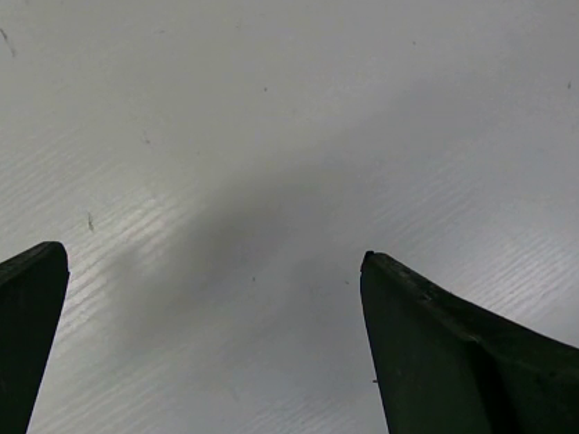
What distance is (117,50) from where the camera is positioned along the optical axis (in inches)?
10.66

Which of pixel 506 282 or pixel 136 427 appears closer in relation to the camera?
pixel 136 427

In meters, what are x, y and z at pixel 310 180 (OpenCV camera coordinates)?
(0.011, -0.019, 0.287)

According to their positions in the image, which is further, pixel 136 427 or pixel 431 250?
pixel 431 250

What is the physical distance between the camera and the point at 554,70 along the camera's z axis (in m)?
0.319

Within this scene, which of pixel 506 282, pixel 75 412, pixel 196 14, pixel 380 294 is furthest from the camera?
pixel 506 282

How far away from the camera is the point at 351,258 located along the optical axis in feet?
0.945

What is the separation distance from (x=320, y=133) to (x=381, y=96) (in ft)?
0.132

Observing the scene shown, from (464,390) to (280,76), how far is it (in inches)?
8.94

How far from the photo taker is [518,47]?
31.6 cm

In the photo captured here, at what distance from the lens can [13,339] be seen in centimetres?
11.2

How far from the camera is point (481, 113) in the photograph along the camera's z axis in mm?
308

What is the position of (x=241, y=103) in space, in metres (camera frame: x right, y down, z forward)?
(-0.025, -0.059, 0.282)

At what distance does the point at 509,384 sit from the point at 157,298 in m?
0.217

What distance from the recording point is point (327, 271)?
0.285 m

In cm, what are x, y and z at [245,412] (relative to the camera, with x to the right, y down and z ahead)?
(-2.2, 9.7, 27.3)

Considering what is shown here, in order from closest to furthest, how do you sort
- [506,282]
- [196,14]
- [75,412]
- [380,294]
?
1. [380,294]
2. [75,412]
3. [196,14]
4. [506,282]

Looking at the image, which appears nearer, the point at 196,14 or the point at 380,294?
the point at 380,294

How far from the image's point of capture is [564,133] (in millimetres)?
317

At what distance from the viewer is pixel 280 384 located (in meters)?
0.277

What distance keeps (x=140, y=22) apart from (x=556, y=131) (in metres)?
0.235

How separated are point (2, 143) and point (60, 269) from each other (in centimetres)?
14.6

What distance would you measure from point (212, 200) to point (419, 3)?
0.159 m
